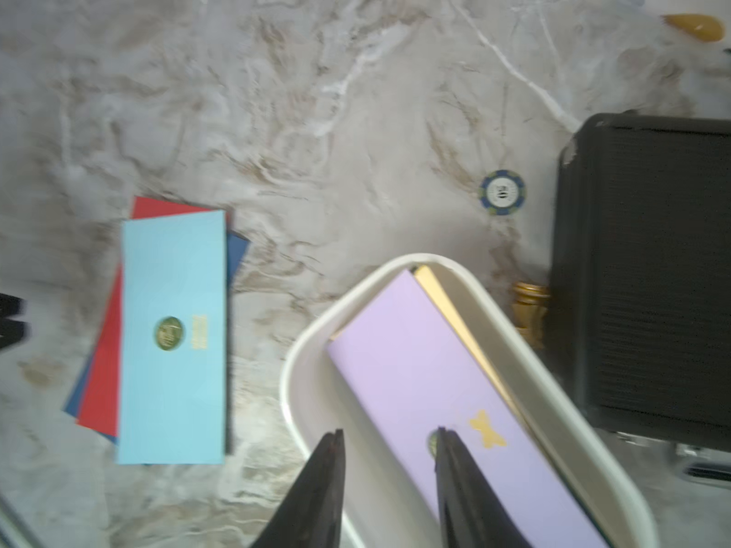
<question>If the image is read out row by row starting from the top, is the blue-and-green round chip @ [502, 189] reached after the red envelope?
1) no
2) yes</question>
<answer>1)</answer>
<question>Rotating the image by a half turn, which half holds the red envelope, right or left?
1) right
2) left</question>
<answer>1)</answer>
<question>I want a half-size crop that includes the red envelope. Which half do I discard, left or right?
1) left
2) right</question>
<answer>2)</answer>
